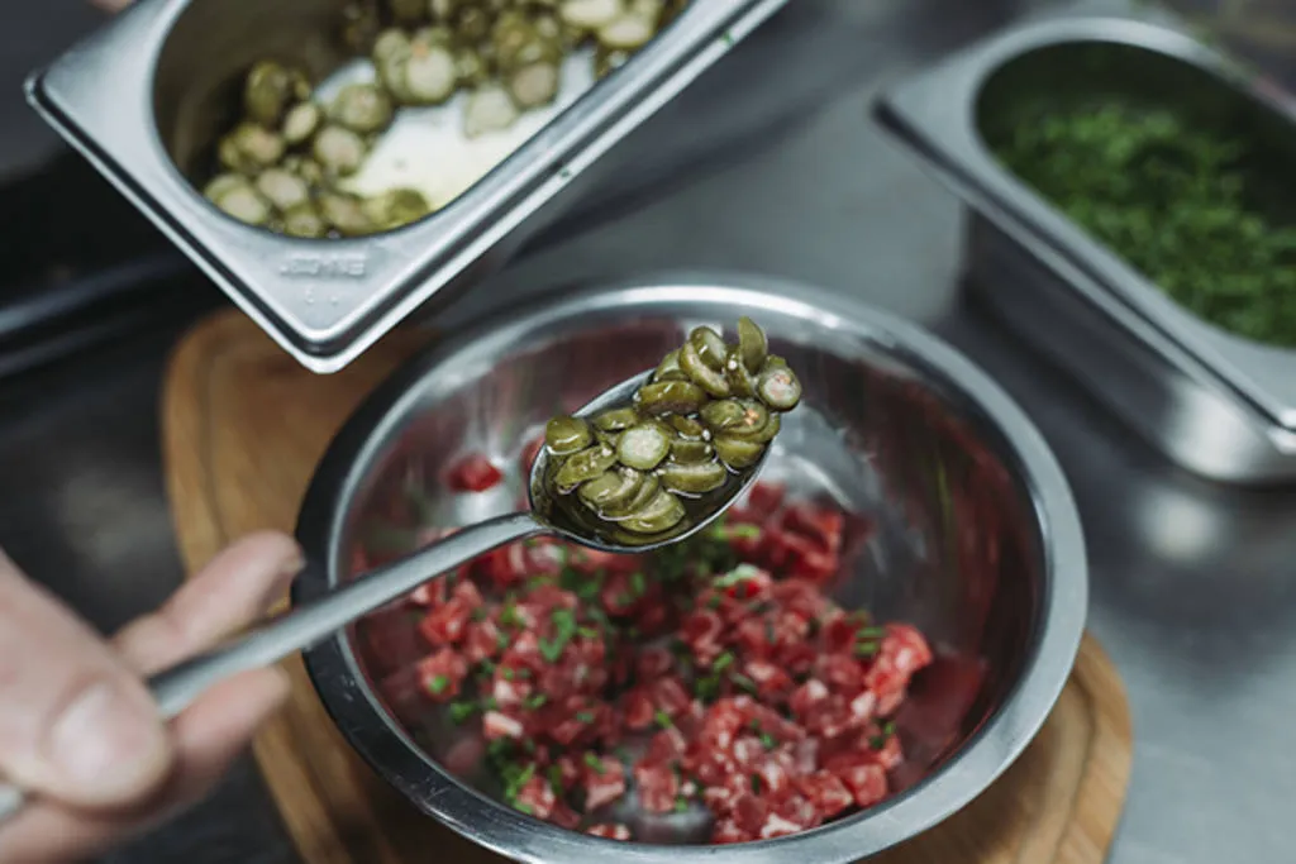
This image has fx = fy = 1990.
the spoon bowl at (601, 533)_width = 4.7 centimetres
